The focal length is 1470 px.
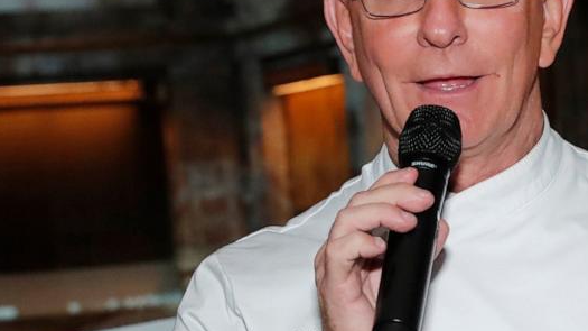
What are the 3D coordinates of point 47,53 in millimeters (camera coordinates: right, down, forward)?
(-1430, -650, 8523)

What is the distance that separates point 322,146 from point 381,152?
263 inches

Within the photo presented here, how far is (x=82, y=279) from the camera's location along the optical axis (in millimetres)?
8583

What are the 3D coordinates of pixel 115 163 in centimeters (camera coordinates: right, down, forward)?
(-104, -1, 859)

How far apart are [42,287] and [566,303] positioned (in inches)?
301

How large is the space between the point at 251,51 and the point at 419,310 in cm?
757

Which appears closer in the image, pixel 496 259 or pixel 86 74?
pixel 496 259

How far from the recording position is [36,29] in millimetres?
8504

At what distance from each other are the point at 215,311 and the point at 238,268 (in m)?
0.04

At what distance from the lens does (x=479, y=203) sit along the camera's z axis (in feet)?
3.80

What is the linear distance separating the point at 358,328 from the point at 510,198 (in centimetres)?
27

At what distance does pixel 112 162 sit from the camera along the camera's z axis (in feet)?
28.2

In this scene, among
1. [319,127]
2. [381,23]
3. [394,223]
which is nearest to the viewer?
[394,223]

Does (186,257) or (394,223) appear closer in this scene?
(394,223)

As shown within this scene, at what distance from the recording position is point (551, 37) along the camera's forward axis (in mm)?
1190

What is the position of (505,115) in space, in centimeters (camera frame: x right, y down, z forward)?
(16, -4, 111)

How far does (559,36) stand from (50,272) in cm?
764

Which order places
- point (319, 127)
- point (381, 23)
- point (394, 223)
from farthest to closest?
point (319, 127), point (381, 23), point (394, 223)

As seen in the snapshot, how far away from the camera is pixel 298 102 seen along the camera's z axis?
26.6 ft

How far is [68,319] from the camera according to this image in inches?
321

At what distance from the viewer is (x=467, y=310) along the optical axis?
1132 mm

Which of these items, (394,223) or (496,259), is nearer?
(394,223)

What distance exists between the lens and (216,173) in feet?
27.6
